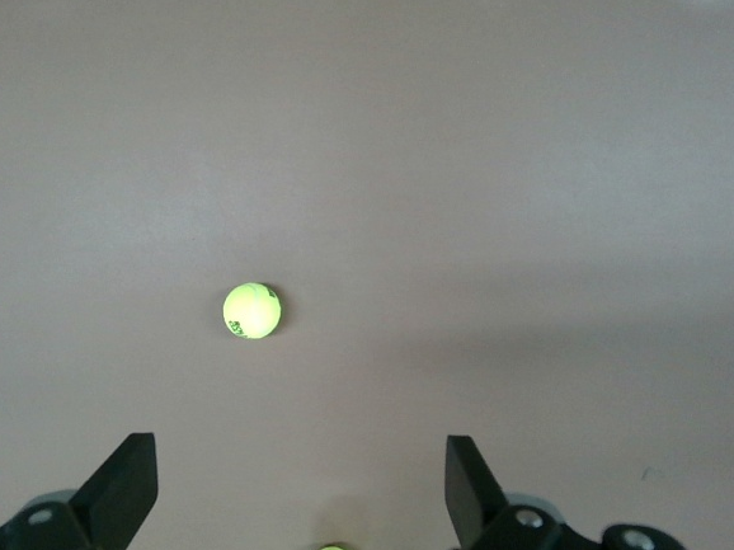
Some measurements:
I need the width of the tennis ball at column 253, row 309.
Options: 1.6 inches | 1.0 inches | 0.6 inches | 2.6 inches
-> 2.6 inches
How far from the camera would you say the tennis ball at column 253, row 309 is?
Options: 3.3 inches | 11.9 inches | 6.2 inches | 22.7 inches
-> 22.7 inches
